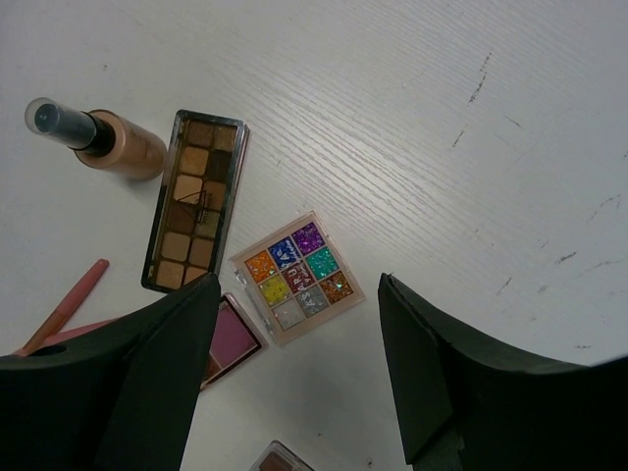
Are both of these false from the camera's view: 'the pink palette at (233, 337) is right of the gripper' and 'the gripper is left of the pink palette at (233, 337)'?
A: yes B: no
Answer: A: yes
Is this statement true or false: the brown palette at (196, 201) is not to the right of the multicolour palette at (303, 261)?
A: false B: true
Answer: B: true
